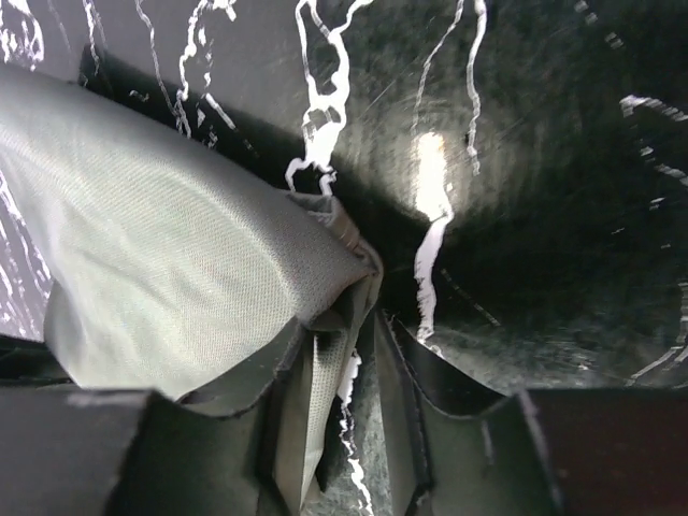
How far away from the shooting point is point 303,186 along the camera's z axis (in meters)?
0.150

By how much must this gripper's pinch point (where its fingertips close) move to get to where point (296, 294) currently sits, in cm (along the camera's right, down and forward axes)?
(-1.4, -1.0, -2.2)

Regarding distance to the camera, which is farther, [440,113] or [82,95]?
[82,95]

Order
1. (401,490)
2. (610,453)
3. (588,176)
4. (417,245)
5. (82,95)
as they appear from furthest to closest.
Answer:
(82,95), (417,245), (588,176), (401,490), (610,453)

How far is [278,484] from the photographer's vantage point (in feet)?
0.235

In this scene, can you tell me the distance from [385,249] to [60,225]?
178 mm

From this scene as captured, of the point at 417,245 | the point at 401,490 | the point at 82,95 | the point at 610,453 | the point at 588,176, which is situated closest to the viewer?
the point at 610,453

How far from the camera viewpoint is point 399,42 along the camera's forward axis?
0.111 meters

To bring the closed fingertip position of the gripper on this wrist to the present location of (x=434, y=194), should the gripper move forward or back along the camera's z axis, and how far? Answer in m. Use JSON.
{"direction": "back", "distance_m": 0.027}

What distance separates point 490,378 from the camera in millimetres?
136

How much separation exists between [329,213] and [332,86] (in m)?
0.039

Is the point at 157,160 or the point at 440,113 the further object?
the point at 157,160

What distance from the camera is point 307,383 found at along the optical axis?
0.116m

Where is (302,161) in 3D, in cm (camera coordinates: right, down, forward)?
(-1.6, -3.5, 14.6)

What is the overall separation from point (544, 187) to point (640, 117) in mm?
24

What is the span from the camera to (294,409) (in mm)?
89

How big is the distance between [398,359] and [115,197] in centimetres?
13.4

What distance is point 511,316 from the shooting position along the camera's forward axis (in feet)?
0.405

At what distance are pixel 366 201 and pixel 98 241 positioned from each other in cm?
14.0

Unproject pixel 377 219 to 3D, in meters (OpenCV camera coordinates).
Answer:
(0.010, -0.014, 0.137)

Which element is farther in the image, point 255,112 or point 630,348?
point 255,112

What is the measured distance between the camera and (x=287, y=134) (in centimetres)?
14.5

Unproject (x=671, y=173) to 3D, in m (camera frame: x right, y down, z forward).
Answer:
(0.069, -0.019, 0.089)

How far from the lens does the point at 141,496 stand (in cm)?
3.3

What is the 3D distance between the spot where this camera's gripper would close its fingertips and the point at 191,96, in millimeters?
105

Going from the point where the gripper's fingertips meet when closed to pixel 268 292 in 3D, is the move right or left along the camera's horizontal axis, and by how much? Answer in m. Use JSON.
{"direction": "left", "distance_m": 0.025}

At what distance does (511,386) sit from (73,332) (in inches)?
10.22
